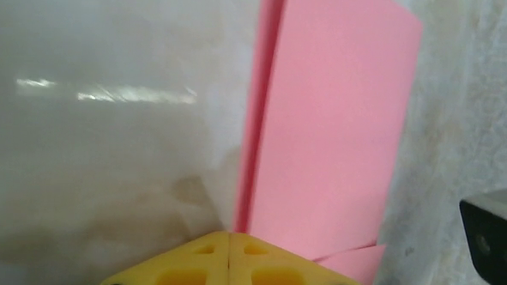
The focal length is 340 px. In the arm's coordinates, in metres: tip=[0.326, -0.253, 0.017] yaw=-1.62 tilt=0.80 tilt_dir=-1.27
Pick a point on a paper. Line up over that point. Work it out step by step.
Paper: at (347, 44)
Where the gripper would land: (227, 248)
Error right in the picture ≈ 0.055 m
Error up in the picture ≈ 0.057 m
Picture right, in the arm's axes = (cos(yaw), sin(yaw)) = (cos(-1.62), sin(-1.62)) = (-0.049, -0.999)
Picture up, in the arm's axes = (-sin(yaw), cos(yaw)) = (0.999, -0.049)
Move = error right × picture right + error up × picture up = 0.055 × (-0.049, -0.999) + 0.057 × (0.999, -0.049) = (0.054, -0.058) m
New position = tip + move = (0.326, -0.253) + (0.054, -0.058) = (0.380, -0.311) m
Distance to move = √(0.054² + (-0.058)²) = 0.079 m
Lined up already (within 0.02 m)? 0.079 ≥ 0.02, so no
